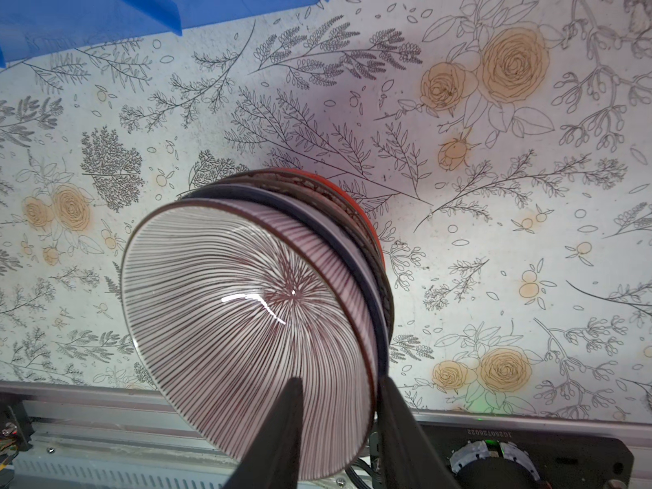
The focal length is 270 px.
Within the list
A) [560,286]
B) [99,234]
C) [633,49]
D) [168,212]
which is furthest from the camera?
[99,234]

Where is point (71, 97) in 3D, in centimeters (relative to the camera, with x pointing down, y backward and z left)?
(-11.0, -22.6, 20.1)

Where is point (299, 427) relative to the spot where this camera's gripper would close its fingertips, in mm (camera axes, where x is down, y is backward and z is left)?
(5, 9, 12)

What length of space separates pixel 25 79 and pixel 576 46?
39.4cm

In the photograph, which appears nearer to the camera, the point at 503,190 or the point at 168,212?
the point at 168,212

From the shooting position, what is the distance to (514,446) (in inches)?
8.13

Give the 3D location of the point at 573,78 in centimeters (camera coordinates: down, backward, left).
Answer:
(-9.2, -15.4, -14.8)

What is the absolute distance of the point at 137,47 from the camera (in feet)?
0.670

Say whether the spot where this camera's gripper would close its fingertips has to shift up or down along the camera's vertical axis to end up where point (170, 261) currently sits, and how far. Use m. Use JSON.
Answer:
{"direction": "up", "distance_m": 0.042}

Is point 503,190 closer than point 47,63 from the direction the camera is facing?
Yes

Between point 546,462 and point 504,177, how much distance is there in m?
0.198

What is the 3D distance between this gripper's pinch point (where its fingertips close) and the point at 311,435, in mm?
36

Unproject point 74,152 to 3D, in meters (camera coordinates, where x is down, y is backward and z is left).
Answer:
(-0.073, -0.240, 0.210)

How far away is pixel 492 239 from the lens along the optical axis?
187 millimetres

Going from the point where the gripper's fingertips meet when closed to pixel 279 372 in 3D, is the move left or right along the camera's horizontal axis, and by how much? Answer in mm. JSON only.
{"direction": "left", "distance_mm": 28}

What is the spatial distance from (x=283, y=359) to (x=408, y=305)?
11.1 cm

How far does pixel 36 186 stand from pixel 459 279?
0.369 m

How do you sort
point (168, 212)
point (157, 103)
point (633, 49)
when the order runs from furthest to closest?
point (157, 103), point (633, 49), point (168, 212)

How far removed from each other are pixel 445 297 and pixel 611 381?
0.447 feet

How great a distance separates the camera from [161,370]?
0.440 ft

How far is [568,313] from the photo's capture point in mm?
190

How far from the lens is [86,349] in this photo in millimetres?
302

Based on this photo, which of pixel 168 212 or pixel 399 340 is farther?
pixel 399 340

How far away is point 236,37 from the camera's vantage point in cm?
18.7

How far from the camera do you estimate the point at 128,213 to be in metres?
0.245

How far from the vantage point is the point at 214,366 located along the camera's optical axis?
0.470ft

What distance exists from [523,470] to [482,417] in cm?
3.8
